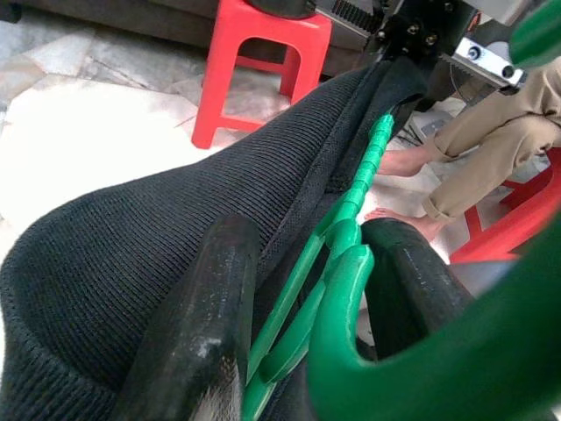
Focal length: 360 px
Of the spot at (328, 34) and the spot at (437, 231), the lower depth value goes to the spot at (328, 34).
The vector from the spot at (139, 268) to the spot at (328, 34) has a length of 88.4 cm.
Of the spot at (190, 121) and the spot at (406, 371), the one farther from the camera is the spot at (190, 121).
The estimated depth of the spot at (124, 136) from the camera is 95.3 cm.
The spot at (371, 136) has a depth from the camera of 13.1 cm.
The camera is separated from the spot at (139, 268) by 9.4 cm.
